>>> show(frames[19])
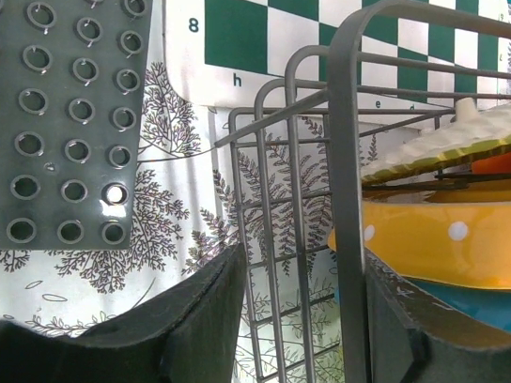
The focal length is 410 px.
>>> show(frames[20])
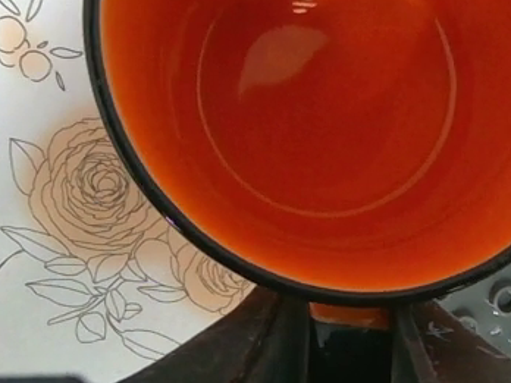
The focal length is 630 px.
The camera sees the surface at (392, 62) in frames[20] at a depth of 15.8 centimeters.
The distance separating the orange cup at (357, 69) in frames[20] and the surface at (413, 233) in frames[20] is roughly 5.0 centimeters.
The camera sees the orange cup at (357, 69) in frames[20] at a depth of 16.0 centimeters.
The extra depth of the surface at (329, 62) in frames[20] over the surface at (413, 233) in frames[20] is 3.0 centimeters.
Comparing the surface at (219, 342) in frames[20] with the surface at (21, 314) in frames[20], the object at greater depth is the surface at (21, 314) in frames[20].
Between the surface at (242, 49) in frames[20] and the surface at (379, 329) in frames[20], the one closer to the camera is the surface at (379, 329) in frames[20].
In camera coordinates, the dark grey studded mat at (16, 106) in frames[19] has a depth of 15.9 centimeters.
